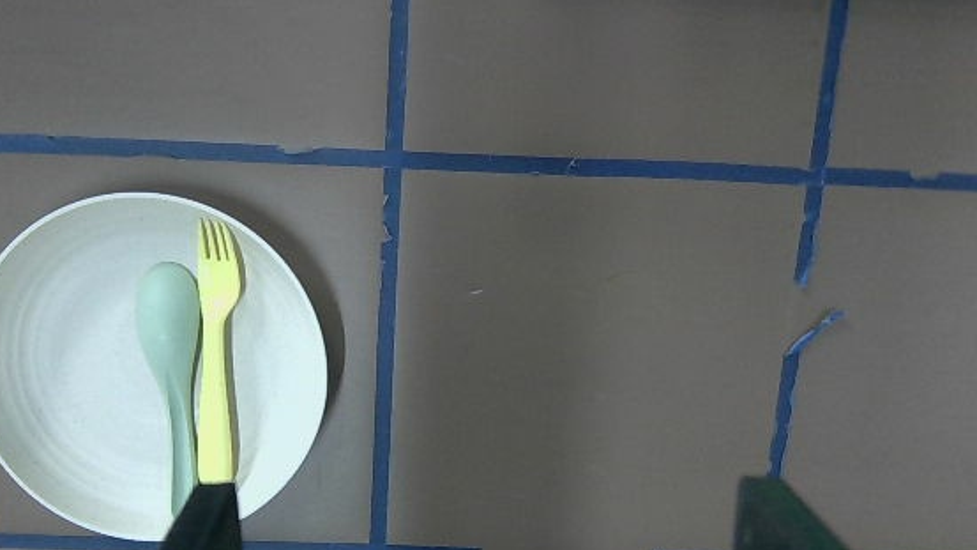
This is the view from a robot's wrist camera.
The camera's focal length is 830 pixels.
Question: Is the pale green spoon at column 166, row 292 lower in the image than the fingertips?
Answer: No.

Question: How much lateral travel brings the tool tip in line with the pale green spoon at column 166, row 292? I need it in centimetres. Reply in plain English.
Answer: The lateral shift required before the jaws line up with the pale green spoon at column 166, row 292 is 16.2 cm to the left.

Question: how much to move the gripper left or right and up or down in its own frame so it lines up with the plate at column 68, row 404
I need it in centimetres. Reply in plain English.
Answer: The in-plane displacement from the gripper axis to the plate at column 68, row 404 amounts to 22.6 cm to the left and 8.5 cm down.

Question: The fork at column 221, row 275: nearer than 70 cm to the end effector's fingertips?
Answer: Yes.

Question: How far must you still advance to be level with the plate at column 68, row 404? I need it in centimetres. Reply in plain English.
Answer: The forward distance from the fingertips along the approach axis to the plate at column 68, row 404 is 30.4 cm.

